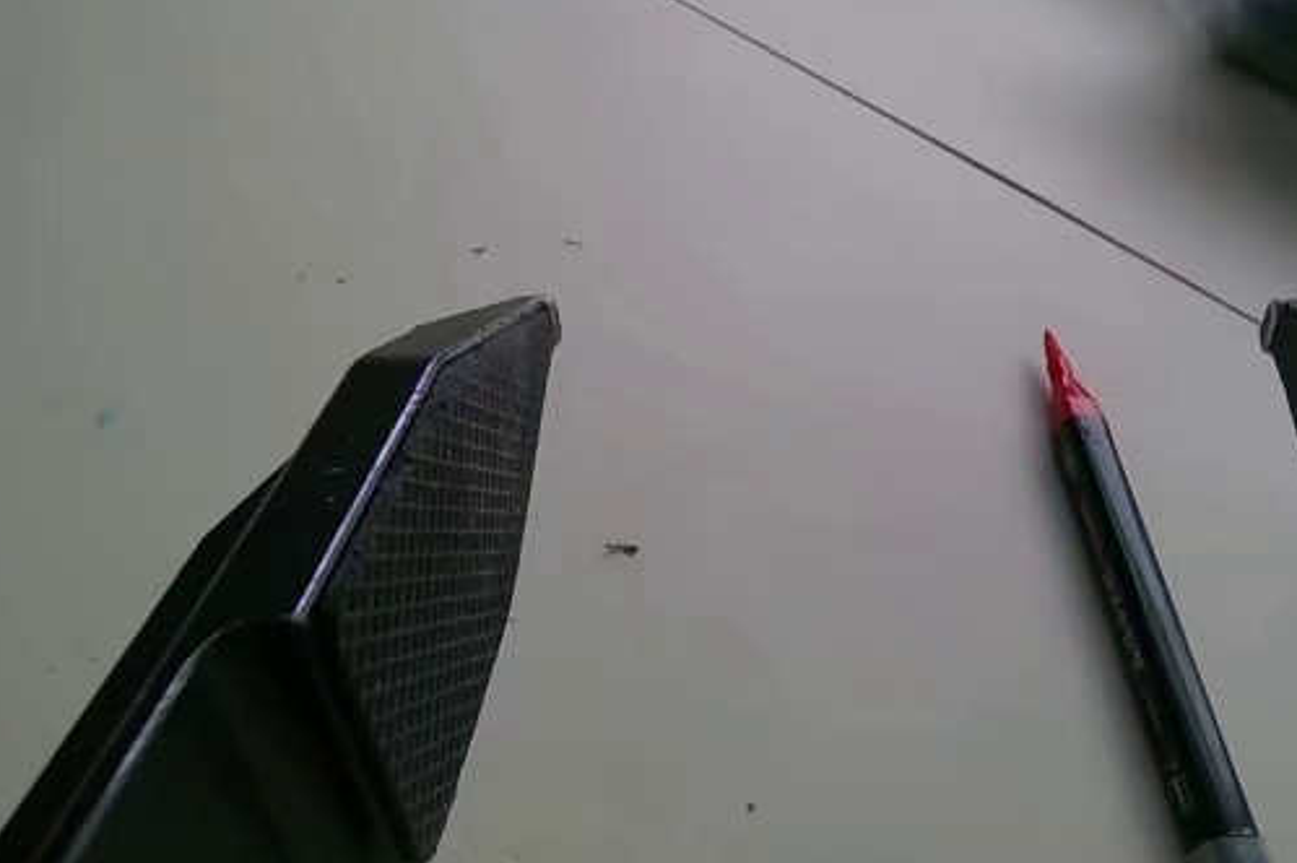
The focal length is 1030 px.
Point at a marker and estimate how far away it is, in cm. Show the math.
Pixel: (1137, 614)
Endpoints: (1113, 634), (1175, 614)
Apparent size = √((1175 - 1113)² + (634 - 614)²) = 65 px
True size ≈ 1.1 cm
Depth = focal length · true size / apparent size = 1030 · 1.1 / 65 = 17.4 cm
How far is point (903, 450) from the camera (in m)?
0.210
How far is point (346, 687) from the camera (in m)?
0.060
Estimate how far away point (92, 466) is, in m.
0.185
